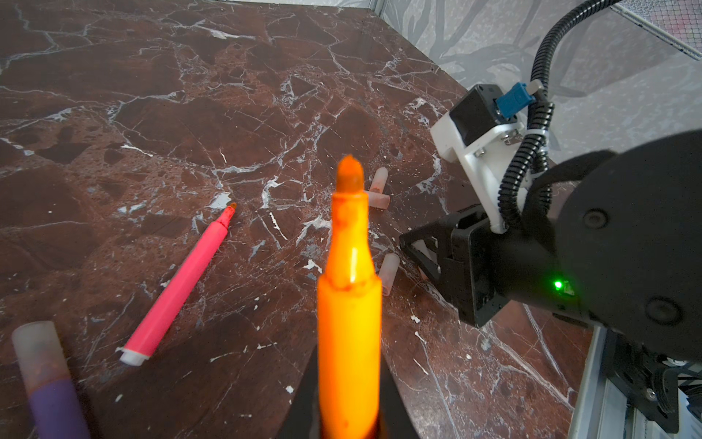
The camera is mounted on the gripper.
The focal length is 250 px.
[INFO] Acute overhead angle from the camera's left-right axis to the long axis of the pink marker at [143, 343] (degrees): 77
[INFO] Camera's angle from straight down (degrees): 39
